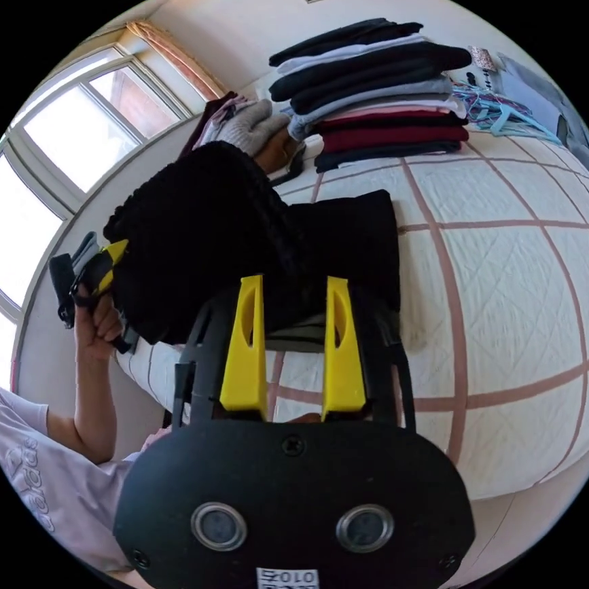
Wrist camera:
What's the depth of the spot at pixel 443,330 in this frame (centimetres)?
13.8 cm or so.
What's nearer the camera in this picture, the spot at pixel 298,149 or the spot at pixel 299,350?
The spot at pixel 299,350 is closer to the camera.
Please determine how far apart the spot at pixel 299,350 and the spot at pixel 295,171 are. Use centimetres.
About 45.5 cm apart.
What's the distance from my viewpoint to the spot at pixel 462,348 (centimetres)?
12.2 cm.
